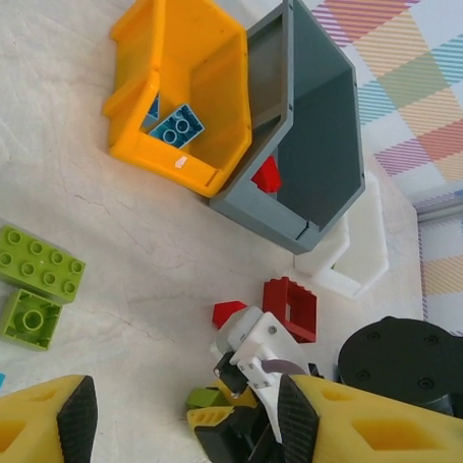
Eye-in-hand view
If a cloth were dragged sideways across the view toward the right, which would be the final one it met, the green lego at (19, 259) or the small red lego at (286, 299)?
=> The small red lego
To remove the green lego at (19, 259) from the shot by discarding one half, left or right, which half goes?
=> Left
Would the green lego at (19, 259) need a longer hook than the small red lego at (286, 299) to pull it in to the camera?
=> No
